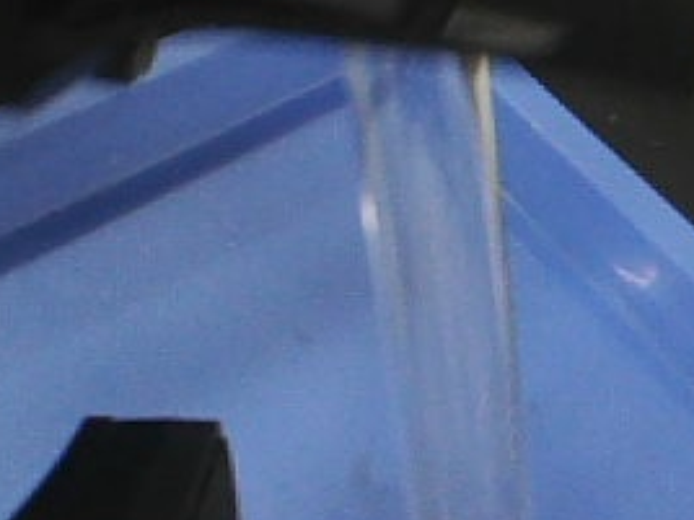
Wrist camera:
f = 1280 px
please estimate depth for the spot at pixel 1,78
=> It's 0.138 meters away.
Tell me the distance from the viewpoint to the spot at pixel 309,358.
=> The depth is 0.404 meters.
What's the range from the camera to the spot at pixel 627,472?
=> The depth is 0.385 meters.
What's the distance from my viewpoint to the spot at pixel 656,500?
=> About 0.380 meters from the camera.
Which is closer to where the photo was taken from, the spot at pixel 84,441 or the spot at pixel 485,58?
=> The spot at pixel 84,441 is closer to the camera.
